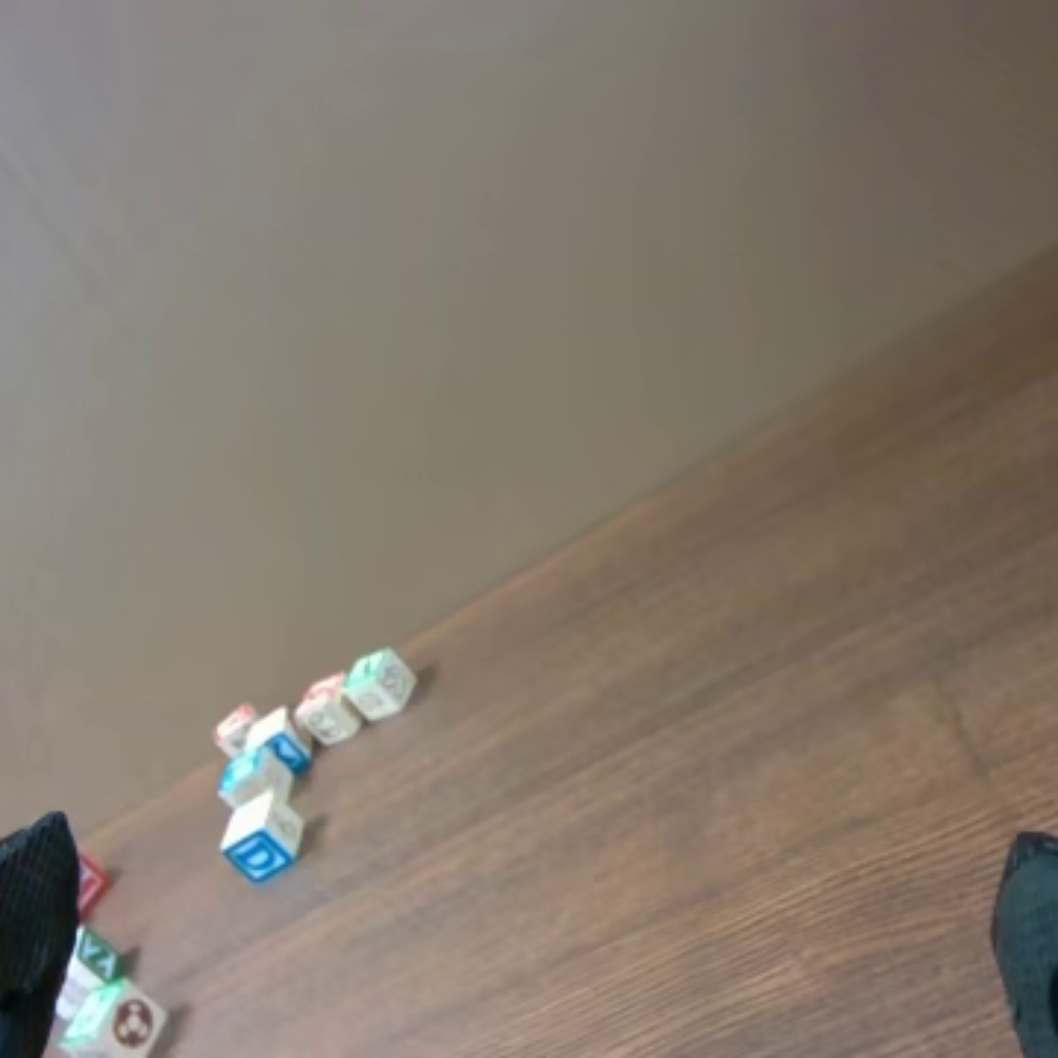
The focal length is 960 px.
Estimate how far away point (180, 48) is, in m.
0.524
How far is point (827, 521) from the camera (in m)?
0.487
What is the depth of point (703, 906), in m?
0.333
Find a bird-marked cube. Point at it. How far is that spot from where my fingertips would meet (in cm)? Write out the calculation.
Where the fingertips would meet: at (535, 876), depth ≈ 9.5 cm
Bird-marked cube: at (263, 827), depth ≈ 51.6 cm
Ahead = object depth - fingertip depth = 51.6 - 9.5 = 42.1 cm
Right of the fingertips ≈ -14.9 cm
Down from the fingertips ≈ 12.9 cm
Straight-line distance = √(ahead² + right² + down²) = √(42.1² + (-14.9)² + 12.9²) = 46.5 cm
